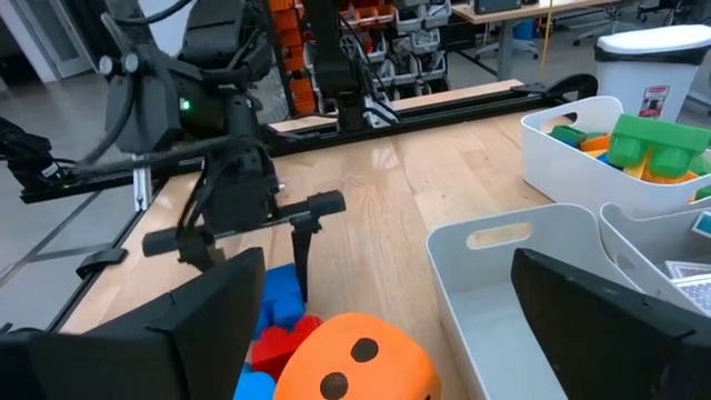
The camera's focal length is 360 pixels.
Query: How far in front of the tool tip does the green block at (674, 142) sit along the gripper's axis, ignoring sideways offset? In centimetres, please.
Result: That'd be 20.4 cm.
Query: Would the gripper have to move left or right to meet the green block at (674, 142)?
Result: Pretty sure it's right.
